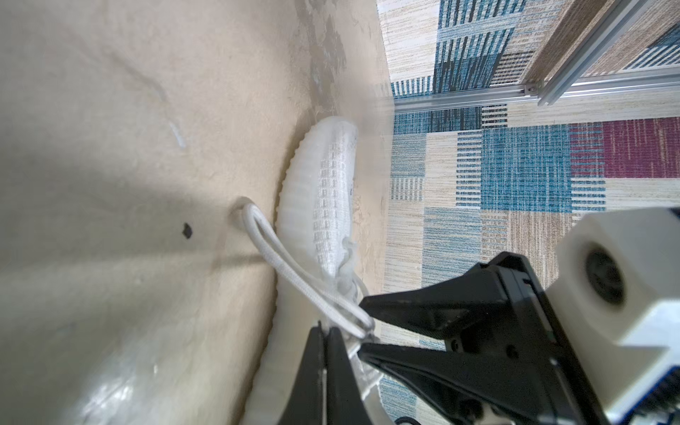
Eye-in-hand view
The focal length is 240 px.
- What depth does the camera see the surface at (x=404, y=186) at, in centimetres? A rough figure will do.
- About 74 centimetres.
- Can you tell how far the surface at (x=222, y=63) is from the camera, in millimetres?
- Roughly 103 millimetres.
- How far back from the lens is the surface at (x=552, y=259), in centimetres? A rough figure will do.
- Somewhere near 59 centimetres.
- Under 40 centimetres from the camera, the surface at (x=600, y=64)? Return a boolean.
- False
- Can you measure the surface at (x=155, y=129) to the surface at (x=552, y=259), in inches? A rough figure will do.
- Approximately 32 inches.
